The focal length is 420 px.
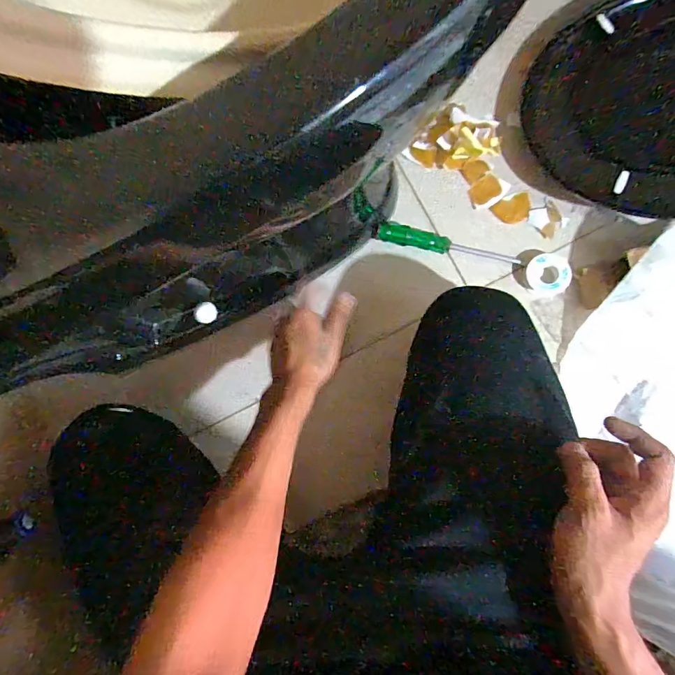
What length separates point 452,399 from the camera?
0.415m

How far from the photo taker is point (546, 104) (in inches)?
21.44

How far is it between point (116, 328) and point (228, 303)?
131mm

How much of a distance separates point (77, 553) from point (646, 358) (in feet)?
2.203

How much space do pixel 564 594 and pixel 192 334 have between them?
453 millimetres

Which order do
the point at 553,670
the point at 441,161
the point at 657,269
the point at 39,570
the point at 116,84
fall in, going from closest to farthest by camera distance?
the point at 116,84 < the point at 553,670 < the point at 39,570 < the point at 657,269 < the point at 441,161

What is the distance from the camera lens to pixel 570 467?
31.6 centimetres

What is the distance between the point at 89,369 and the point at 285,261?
25.7 centimetres

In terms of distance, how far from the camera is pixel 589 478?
0.995ft

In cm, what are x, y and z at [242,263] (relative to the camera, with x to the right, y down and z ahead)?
(-11.9, -9.4, 53.3)

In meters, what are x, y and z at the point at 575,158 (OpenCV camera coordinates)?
(0.300, -0.226, 0.533)

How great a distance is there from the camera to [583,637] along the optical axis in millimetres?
286

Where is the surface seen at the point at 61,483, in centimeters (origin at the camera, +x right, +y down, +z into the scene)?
(-28.4, 15.1, 43.4)

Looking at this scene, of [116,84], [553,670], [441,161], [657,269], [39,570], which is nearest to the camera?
[116,84]

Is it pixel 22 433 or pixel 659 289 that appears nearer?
pixel 22 433

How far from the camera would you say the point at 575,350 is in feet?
1.704

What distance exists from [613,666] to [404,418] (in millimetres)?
236

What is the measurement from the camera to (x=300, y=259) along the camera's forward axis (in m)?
0.546

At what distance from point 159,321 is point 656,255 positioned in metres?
0.574

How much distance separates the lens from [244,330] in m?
0.560

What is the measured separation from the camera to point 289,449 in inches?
15.27

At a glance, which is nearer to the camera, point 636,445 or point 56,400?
point 636,445

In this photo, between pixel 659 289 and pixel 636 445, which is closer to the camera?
pixel 636 445
